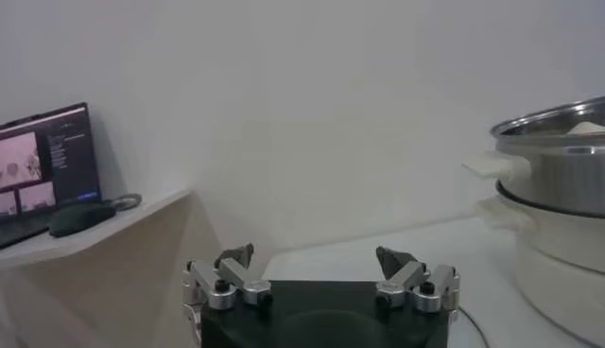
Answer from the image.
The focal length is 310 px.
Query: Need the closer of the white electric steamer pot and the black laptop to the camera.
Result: white electric steamer pot
